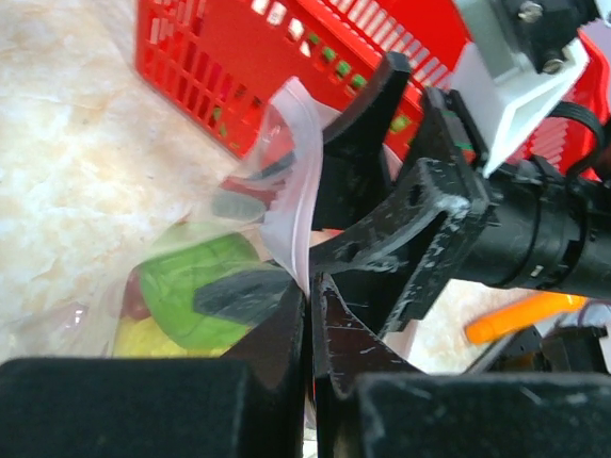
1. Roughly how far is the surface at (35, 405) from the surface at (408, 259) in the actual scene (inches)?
5.7 inches
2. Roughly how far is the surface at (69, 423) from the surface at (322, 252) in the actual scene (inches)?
5.7 inches
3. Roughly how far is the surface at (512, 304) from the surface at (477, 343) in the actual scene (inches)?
4.3 inches
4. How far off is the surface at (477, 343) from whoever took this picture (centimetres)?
57.7 centimetres
